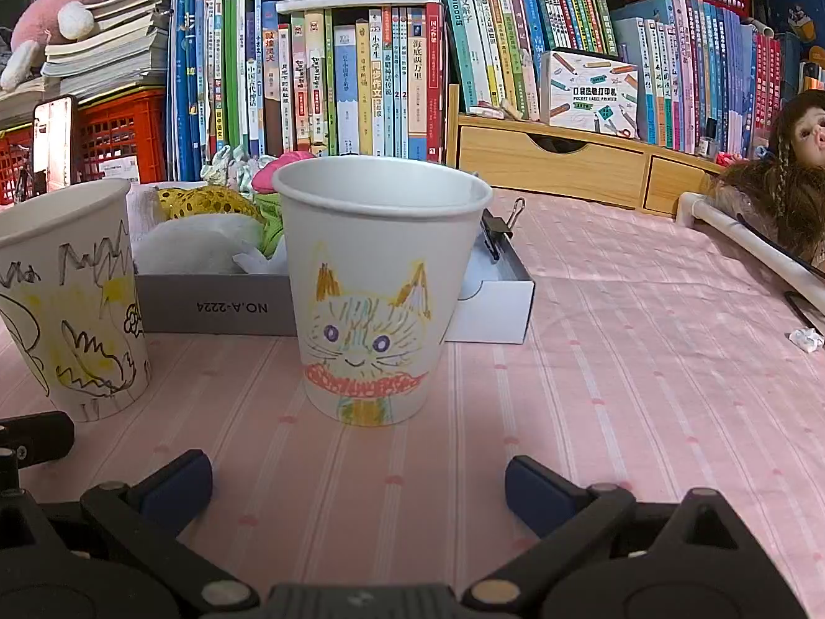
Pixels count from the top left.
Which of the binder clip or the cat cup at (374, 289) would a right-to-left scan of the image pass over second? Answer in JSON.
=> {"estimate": "the cat cup"}
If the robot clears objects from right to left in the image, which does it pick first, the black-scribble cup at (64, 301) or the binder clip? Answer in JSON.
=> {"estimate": "the binder clip"}
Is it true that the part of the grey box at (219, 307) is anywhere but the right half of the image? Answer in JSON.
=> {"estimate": "yes"}
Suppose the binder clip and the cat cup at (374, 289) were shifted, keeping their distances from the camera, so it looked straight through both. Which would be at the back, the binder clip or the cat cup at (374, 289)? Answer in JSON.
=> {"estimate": "the binder clip"}
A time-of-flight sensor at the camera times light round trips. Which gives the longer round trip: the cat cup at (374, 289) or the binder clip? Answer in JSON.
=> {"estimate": "the binder clip"}
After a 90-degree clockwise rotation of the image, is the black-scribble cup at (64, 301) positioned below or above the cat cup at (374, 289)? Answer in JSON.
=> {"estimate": "above"}
